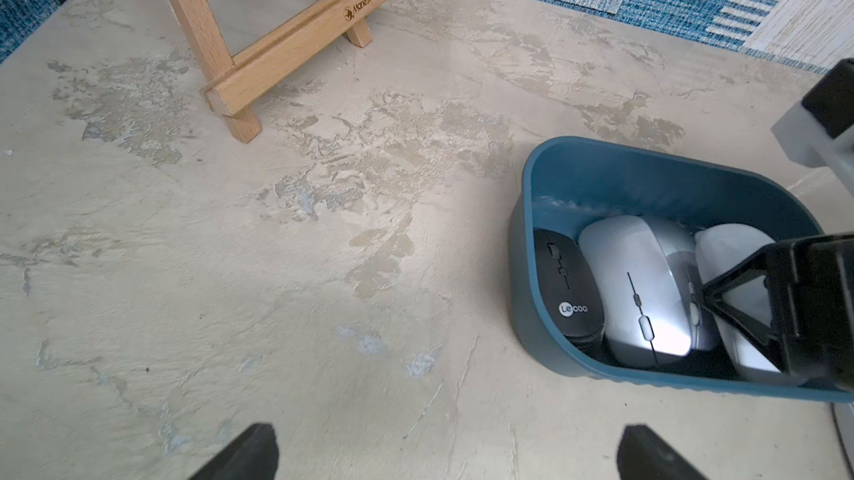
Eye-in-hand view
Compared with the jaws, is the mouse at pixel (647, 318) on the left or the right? right
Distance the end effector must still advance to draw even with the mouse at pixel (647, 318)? 13.2 cm
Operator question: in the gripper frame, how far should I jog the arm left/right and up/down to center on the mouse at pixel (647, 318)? 13.2 cm right and 6.9 cm down
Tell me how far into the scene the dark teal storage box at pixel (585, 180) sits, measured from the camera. 29.6 cm
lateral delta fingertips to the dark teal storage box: 11.0 cm right
